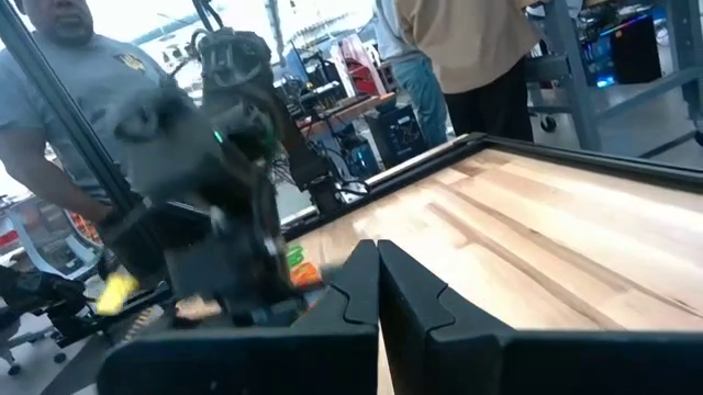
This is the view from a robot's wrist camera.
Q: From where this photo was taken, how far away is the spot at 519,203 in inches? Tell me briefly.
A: The depth of the spot at 519,203 is 19.7 inches.
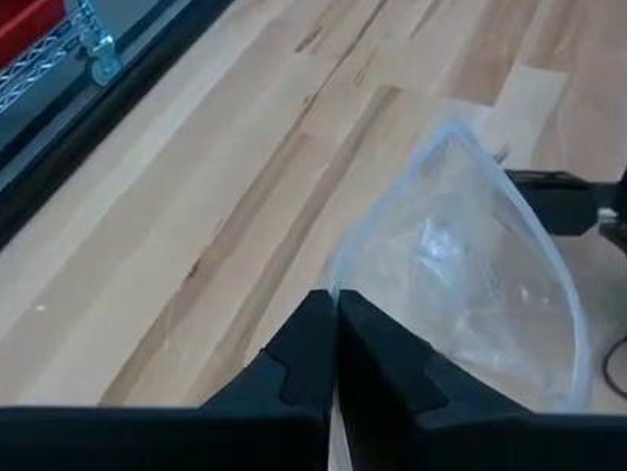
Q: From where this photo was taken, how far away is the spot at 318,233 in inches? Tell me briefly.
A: The depth of the spot at 318,233 is 12.9 inches.
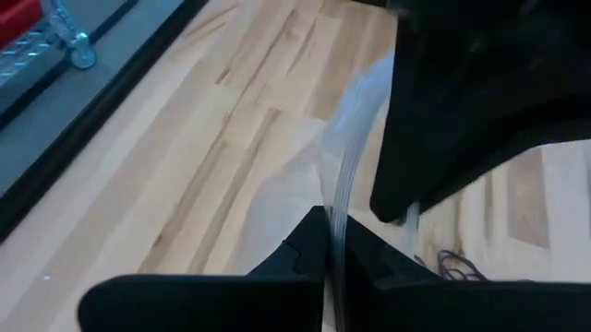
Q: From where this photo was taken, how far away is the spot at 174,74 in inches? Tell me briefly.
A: The depth of the spot at 174,74 is 16.6 inches.
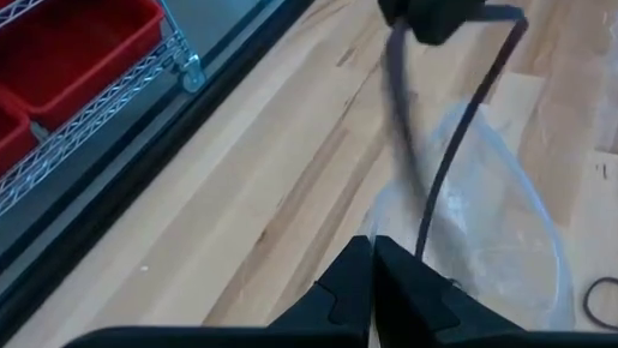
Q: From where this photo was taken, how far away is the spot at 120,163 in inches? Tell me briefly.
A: The depth of the spot at 120,163 is 15.9 inches.
